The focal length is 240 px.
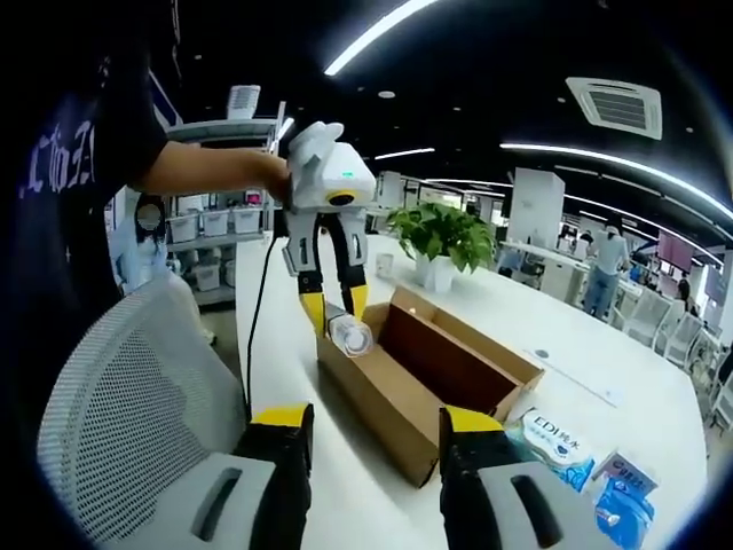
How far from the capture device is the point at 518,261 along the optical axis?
145.64 inches

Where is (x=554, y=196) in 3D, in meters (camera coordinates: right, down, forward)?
(3.861, -2.133, 3.928)

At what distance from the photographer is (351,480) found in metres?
0.211

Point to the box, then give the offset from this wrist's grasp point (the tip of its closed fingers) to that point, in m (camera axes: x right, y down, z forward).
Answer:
(430,384), offset (0.075, 0.095, 0.249)

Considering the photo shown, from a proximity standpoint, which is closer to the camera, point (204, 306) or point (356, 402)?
point (356, 402)

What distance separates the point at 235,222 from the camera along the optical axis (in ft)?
6.369

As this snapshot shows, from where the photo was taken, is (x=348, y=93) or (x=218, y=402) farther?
(x=348, y=93)

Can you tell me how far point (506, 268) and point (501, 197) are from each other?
2.586 metres

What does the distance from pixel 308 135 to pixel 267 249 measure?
1.208 meters

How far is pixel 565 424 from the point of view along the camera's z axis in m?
0.271

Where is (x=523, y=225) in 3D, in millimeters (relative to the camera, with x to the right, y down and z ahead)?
(3274, -1548, 4569)

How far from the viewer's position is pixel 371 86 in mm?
2419

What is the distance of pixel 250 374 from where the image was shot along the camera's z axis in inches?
13.83

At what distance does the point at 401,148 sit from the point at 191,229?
187.10 inches

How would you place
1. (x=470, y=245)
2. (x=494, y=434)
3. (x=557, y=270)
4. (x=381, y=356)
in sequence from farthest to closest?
1. (x=557, y=270)
2. (x=470, y=245)
3. (x=381, y=356)
4. (x=494, y=434)

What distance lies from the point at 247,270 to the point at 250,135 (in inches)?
81.51

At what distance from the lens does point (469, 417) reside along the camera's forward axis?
0.283 feet

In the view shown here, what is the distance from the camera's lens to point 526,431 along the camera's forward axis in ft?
0.685
